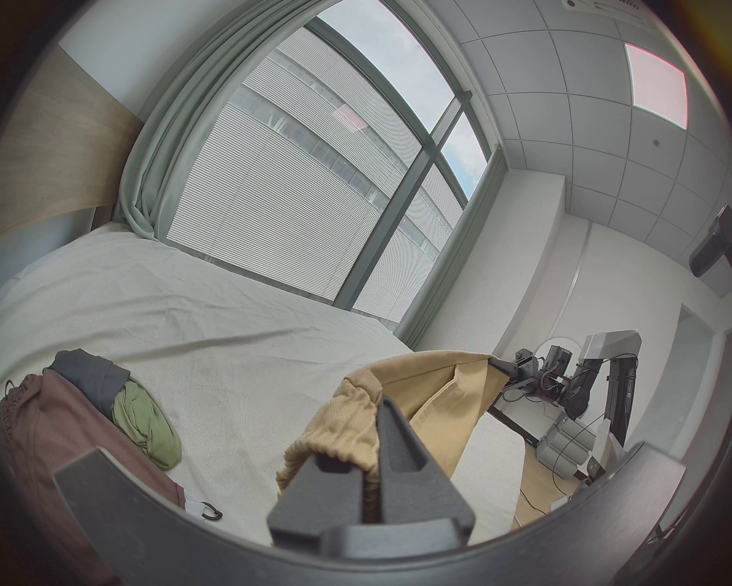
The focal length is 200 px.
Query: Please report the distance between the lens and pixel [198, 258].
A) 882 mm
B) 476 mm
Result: A
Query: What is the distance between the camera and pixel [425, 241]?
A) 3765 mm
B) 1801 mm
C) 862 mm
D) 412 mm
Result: B
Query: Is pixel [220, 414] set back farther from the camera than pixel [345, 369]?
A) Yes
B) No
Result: B
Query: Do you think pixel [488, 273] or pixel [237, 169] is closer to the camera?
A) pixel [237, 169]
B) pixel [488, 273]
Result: A
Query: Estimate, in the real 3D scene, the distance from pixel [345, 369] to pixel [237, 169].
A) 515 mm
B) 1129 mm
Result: B
